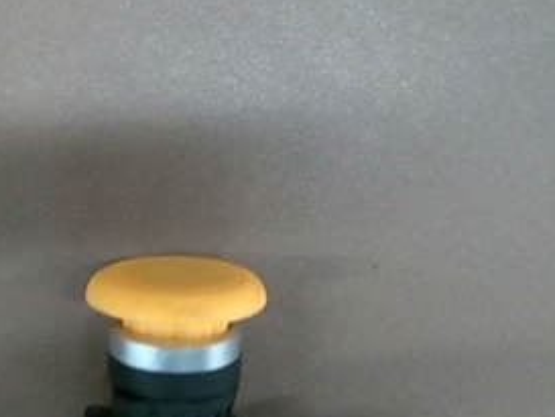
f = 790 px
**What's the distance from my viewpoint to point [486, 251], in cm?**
20.2 centimetres

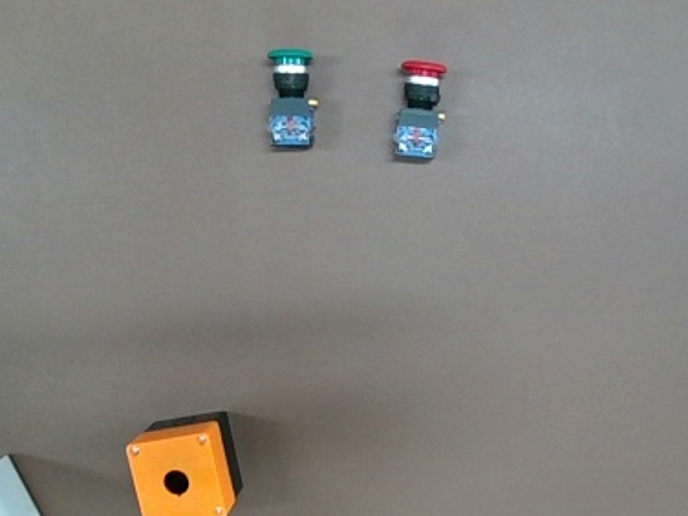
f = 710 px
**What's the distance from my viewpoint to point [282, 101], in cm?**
60.1 centimetres

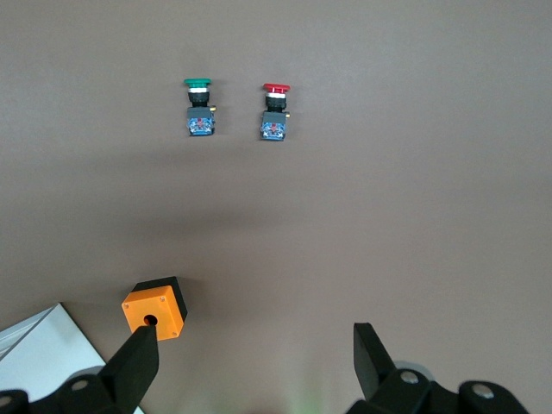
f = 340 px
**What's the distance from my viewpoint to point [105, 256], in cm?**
56.0 centimetres

